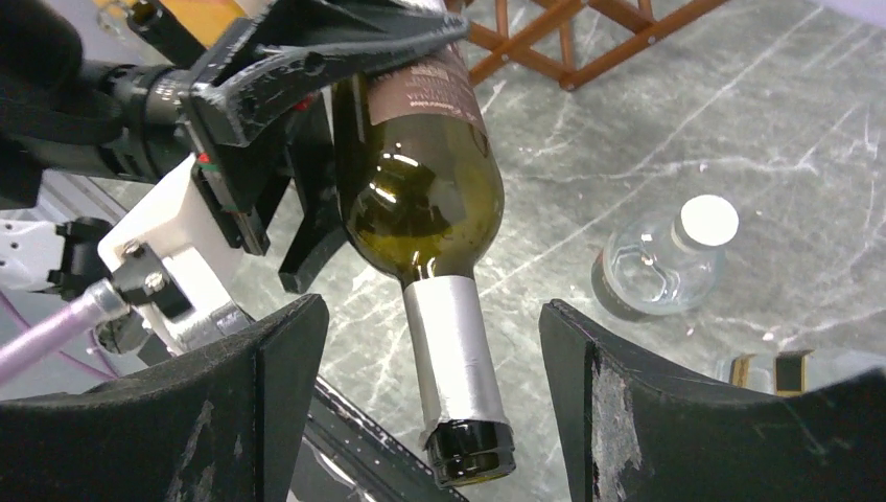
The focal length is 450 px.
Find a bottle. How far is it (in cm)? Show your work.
Location: (656, 271)
Opposite edges: (651, 214), (685, 309)
Apparent span = √((685 - 651)² + (309 - 214)²) = 101 px
Real span ≈ 8.0 cm
Distance = focal length × real span / apparent span = 450 × 8.0 / 101 = 35.6 cm
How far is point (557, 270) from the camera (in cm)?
51.5
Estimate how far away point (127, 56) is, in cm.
69.3
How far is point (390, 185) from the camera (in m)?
0.18
